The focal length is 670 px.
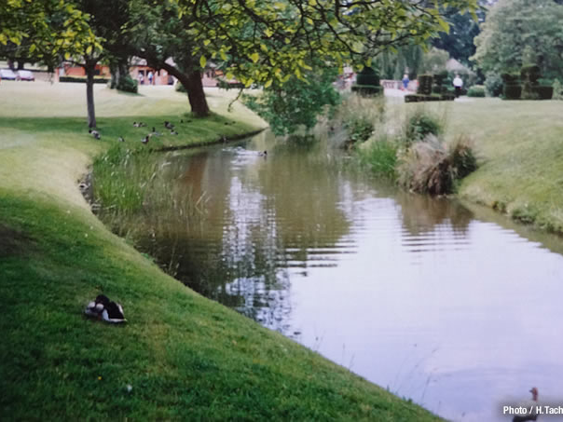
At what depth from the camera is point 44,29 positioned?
11771 millimetres

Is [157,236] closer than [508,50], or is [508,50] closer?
[157,236]

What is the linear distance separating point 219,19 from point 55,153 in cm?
1741

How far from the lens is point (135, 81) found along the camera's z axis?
64.1 m

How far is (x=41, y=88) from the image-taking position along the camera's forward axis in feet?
202

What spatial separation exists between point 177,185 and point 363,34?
53.2 ft

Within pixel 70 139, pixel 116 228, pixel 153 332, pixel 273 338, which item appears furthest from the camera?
pixel 70 139

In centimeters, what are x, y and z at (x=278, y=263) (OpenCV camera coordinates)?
(-7, 118, 1509)

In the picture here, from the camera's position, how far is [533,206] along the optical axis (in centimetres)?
2042

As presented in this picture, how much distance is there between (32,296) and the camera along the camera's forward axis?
766 cm

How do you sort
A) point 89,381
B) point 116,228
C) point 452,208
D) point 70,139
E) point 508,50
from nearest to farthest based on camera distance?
1. point 89,381
2. point 116,228
3. point 452,208
4. point 70,139
5. point 508,50

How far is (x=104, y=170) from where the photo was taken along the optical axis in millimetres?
20368

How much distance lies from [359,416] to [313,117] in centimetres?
3691

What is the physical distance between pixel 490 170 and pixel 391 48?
17093 mm

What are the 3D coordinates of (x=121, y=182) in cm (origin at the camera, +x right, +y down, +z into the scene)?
(-470, -85, 1961)

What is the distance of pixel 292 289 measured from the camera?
13149 mm

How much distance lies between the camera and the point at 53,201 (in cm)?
1474

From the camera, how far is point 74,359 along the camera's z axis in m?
6.28

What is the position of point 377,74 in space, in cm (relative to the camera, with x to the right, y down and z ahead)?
(812, -1165, 5678)

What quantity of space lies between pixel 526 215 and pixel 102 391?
56.4 feet

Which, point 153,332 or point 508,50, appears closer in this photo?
point 153,332

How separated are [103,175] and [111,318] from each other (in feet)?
42.8

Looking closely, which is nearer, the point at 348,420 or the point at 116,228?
the point at 348,420
